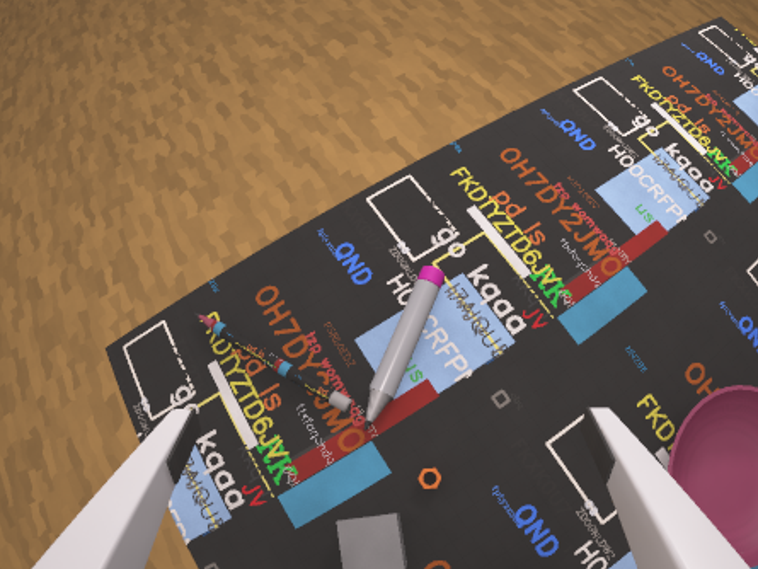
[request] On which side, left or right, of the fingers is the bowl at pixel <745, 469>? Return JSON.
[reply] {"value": "right"}
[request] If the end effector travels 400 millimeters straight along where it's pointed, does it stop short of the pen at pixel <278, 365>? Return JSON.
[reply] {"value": false}
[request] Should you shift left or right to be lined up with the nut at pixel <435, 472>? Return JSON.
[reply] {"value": "right"}
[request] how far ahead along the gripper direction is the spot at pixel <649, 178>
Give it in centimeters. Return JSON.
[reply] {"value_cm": 28.8}
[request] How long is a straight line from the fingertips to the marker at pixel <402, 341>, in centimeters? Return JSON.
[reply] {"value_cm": 19.9}
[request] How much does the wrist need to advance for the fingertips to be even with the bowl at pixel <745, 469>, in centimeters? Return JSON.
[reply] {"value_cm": 10.1}
